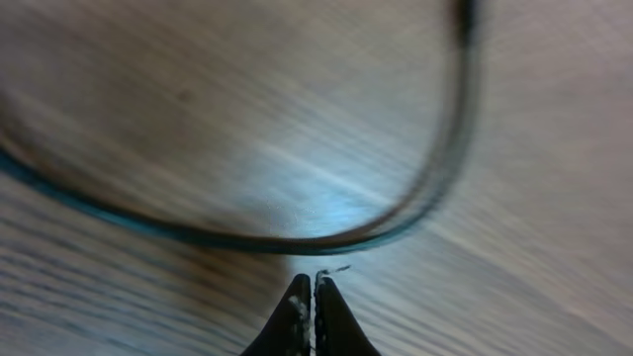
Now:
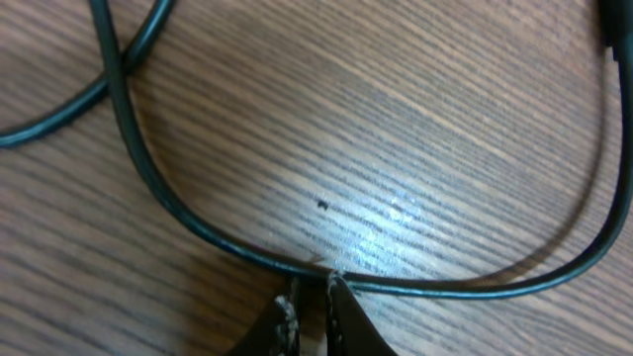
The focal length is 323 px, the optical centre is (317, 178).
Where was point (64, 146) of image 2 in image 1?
out of view
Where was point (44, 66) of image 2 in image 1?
out of view
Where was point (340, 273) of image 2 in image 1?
on the gripper
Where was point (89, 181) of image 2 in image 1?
out of view
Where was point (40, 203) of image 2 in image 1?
out of view
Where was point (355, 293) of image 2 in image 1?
on the gripper
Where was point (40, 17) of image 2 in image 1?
out of view
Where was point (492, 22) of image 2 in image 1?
out of view
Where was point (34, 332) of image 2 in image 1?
out of view
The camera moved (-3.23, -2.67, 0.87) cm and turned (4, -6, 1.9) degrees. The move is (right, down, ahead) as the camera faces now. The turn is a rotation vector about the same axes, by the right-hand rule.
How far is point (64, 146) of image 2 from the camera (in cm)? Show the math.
In image 1: out of view, so can't triangulate
Depth by eye ≈ 9.2 cm
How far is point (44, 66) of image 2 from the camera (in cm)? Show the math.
In image 1: out of view, so can't triangulate
Depth by eye ≈ 9.2 cm
